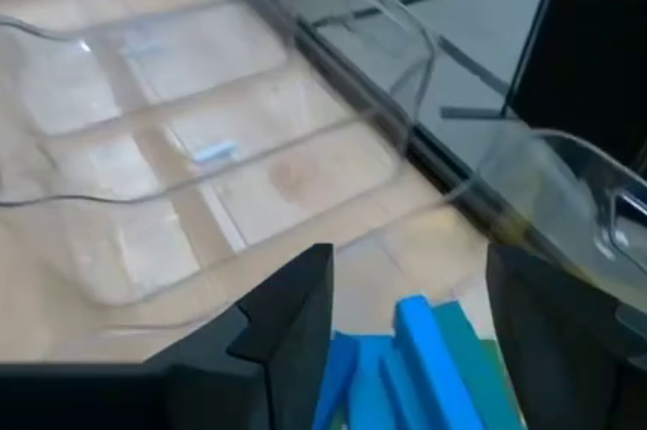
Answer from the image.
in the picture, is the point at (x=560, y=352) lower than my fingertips yes
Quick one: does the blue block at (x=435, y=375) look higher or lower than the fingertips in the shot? lower
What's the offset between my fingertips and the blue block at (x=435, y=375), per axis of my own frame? right 18 mm, then down 88 mm, then forward 62 mm
